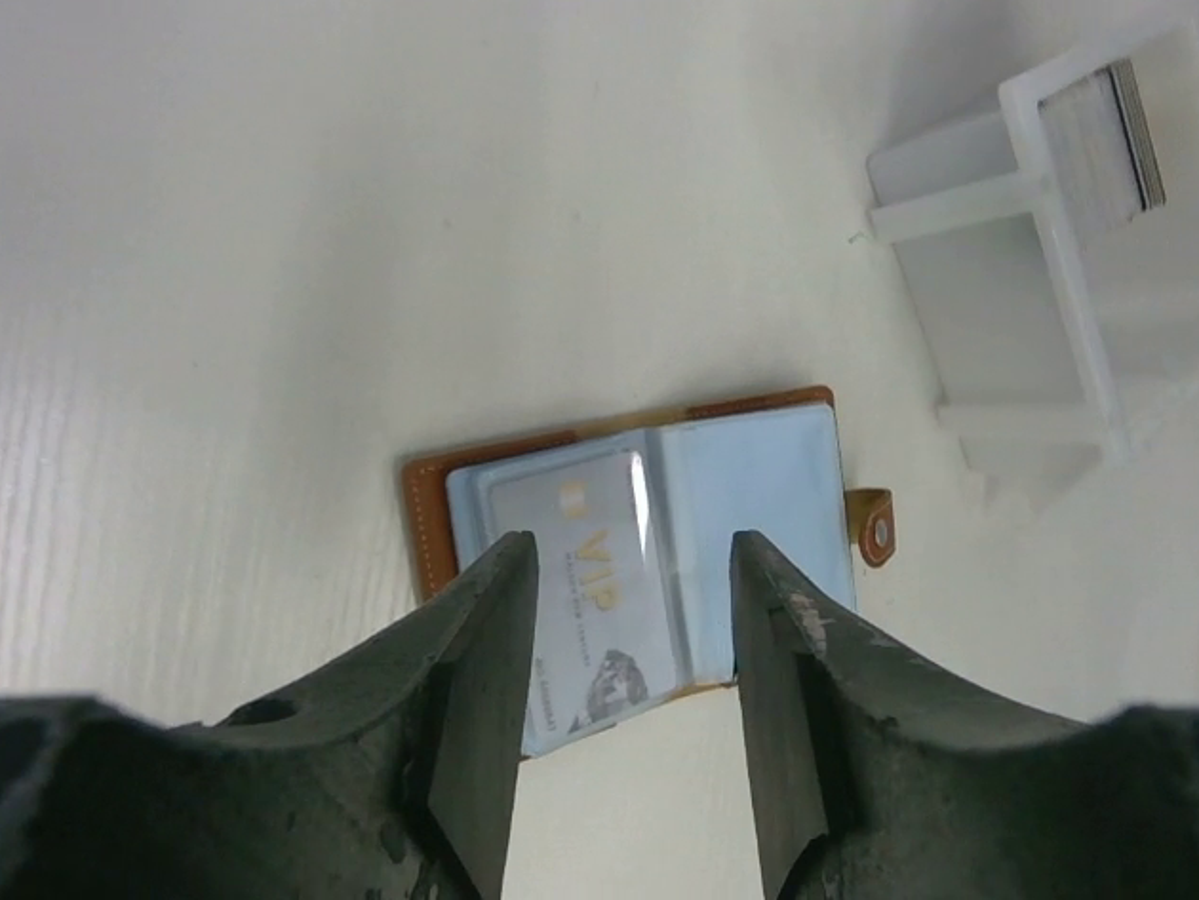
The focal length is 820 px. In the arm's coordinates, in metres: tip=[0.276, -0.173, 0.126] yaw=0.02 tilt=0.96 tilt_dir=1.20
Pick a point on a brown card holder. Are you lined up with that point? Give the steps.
Brown card holder: at (425, 472)
Where the gripper would land if lowered vertically: (459, 503)
Gap right in the image ≈ -0.009 m
Gap up in the image ≈ 0.009 m
Image right, in the arm's axes = (cos(yaw), sin(yaw)) = (cos(0.02), sin(0.02)) = (1.000, 0.020)
Image up, in the arm's axes = (-sin(yaw), cos(yaw)) = (-0.020, 1.000)
Move = gap right × image right + gap up × image up = -0.009 × (1.000, 0.020) + 0.009 × (-0.020, 1.000) = (-0.009, 0.009) m
New position = tip + move = (0.276, -0.173) + (-0.009, 0.009) = (0.267, -0.164) m
Distance to move = √((-0.009)² + 0.009²) = 0.013 m
Lined up (within 0.02 m)? 0.013 < 0.02, so yes
